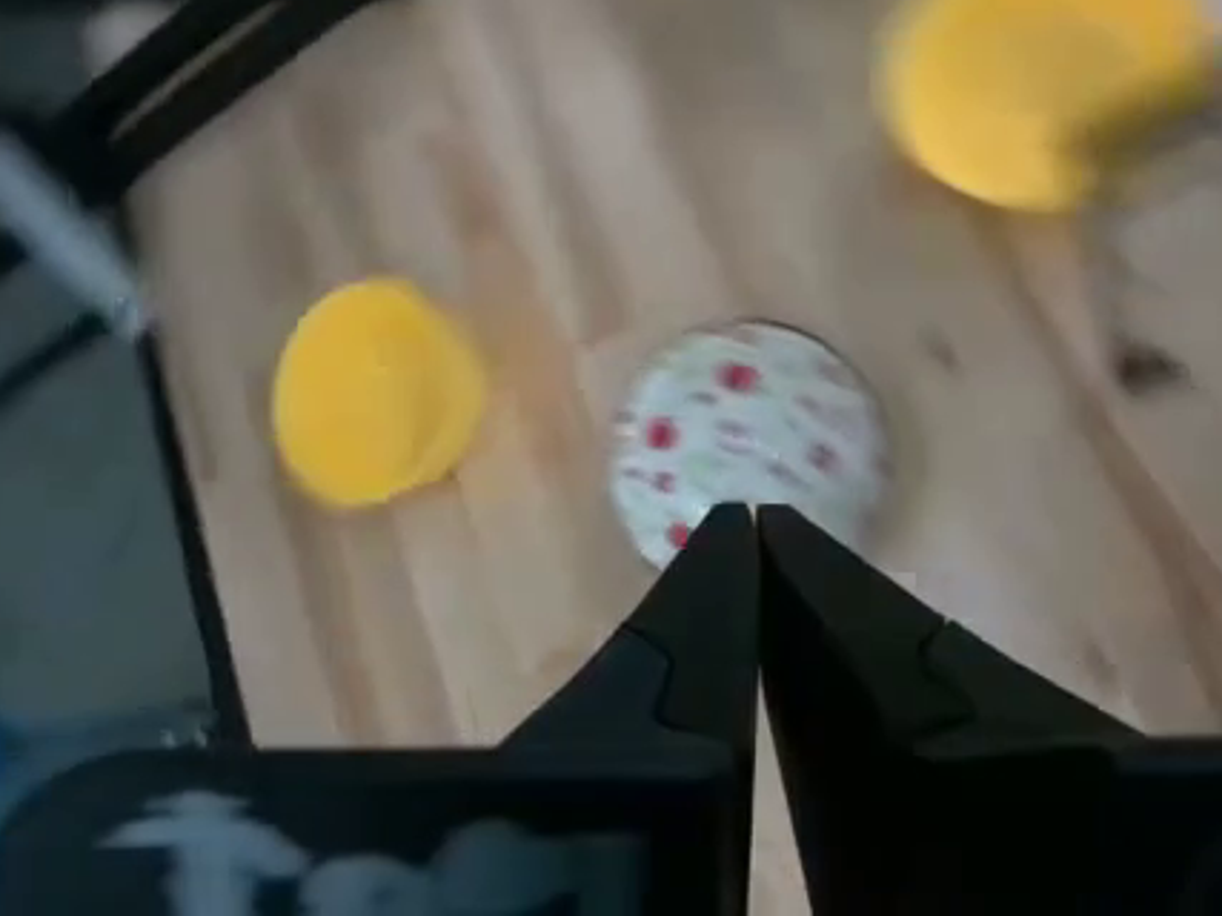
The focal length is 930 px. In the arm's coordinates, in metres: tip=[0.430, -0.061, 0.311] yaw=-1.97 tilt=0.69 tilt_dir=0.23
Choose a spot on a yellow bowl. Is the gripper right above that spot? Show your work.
Yellow bowl: at (1051, 27)
Where the gripper would land: (1038, 569)
Offset right in the picture ≈ 0.021 m
Offset up in the picture ≈ 0.227 m
Picture right, in the arm's axes = (cos(yaw), sin(yaw)) = (cos(-1.97), sin(-1.97)) = (-0.389, -0.921)
Picture up, in the arm's axes = (-sin(yaw), cos(yaw)) = (0.921, -0.389)
Move = offset right * picture right + offset up * picture up = 0.021 * (-0.389, -0.921) + 0.227 * (0.921, -0.389) = (0.201, -0.108) m
New position = tip + move = (0.430, -0.061) + (0.201, -0.108) = (0.631, -0.169) m
Length of the move = sqrt(0.201^2 + (-0.108)^2) = 0.228 m
Lined up (within 0.02 m)? 0.228 >= 0.02, so no
